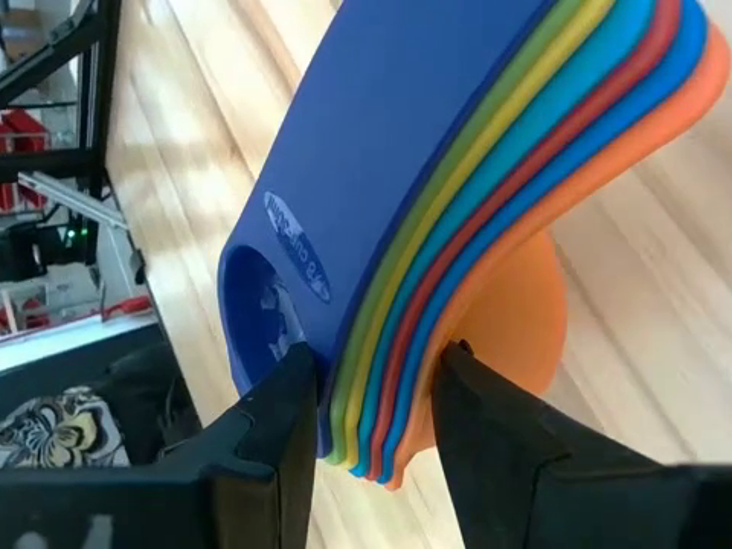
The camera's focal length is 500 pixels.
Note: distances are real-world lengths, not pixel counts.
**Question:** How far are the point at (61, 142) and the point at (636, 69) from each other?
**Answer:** 0.770m

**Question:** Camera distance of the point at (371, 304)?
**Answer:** 0.092m

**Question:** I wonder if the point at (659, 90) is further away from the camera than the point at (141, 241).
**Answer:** no

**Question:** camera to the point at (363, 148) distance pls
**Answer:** 0.085m

